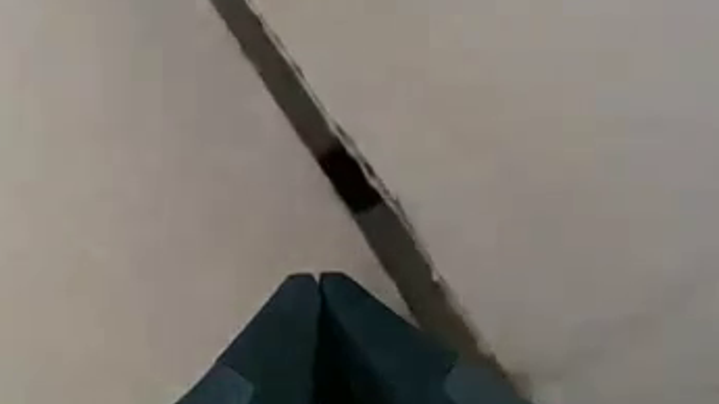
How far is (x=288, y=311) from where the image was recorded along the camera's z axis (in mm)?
87

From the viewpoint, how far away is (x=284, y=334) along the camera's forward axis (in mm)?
80

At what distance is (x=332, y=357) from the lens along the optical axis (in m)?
0.088

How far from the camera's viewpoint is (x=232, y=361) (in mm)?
72

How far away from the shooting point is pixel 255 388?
0.066m
